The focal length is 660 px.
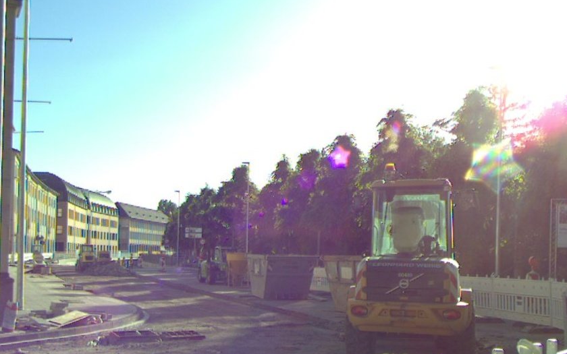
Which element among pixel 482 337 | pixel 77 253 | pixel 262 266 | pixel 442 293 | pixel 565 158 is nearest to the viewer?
pixel 442 293

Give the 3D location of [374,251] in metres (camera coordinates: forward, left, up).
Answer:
(10.02, -1.33, -1.08)

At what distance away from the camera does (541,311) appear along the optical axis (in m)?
14.6

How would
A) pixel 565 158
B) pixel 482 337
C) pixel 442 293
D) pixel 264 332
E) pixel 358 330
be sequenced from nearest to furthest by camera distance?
pixel 442 293
pixel 358 330
pixel 482 337
pixel 264 332
pixel 565 158

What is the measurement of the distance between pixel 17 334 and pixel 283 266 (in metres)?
13.2

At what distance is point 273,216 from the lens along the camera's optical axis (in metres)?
57.4

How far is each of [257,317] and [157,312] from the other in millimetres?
2795

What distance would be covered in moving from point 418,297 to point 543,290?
254 inches

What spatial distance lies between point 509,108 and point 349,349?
210ft

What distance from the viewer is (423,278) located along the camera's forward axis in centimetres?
934

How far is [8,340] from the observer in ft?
34.5

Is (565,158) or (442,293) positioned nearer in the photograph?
(442,293)

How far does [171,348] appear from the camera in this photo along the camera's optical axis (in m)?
10.8

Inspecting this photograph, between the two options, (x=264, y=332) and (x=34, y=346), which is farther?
(x=264, y=332)

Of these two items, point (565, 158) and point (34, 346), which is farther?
point (565, 158)

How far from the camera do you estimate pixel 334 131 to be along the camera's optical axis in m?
51.5

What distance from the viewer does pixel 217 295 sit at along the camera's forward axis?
24.2 m

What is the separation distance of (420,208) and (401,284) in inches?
57.7

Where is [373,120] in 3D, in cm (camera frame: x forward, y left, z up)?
(4491, -573, 345)

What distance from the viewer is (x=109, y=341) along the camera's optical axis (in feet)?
37.3

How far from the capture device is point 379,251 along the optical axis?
32.7ft

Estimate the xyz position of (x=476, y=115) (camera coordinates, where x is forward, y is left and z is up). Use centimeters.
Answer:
(3754, -1025, 306)

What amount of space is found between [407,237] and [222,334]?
15.1ft
